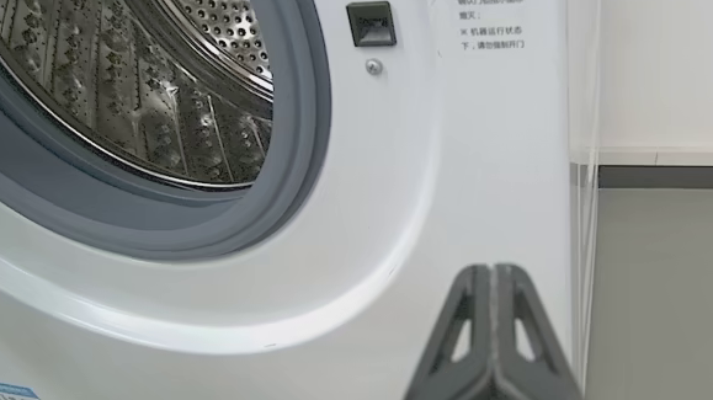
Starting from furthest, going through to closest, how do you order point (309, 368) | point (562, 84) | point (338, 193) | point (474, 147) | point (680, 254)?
point (680, 254) → point (309, 368) → point (338, 193) → point (474, 147) → point (562, 84)

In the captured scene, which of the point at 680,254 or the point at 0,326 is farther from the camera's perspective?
the point at 680,254

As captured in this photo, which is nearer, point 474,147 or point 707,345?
point 474,147

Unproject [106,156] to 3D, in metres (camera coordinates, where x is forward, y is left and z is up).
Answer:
(0.587, 0.214, 0.036)

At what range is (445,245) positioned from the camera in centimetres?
36.6

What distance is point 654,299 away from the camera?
0.74m

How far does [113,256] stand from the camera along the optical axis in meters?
0.52

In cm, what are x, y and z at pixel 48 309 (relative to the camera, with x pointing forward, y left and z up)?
(56.3, 25.6, -9.4)

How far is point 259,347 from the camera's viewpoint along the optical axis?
0.50m

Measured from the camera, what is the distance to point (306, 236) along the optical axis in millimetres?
436

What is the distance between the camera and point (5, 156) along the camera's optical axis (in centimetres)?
52.1

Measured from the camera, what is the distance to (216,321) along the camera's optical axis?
0.52 meters

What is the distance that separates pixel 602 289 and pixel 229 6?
0.60 metres

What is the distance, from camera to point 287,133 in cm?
37.9

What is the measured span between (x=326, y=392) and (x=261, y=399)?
7.1cm

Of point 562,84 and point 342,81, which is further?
point 342,81

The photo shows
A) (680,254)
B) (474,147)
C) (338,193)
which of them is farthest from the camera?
(680,254)

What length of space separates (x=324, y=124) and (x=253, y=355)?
0.22m

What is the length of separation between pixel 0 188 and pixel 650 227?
2.593 ft

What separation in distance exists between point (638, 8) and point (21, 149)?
28.89 inches

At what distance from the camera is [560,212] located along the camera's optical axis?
0.33m

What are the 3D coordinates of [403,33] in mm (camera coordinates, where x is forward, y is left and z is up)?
(319, -25, 85)

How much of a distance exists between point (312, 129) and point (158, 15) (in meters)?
0.53
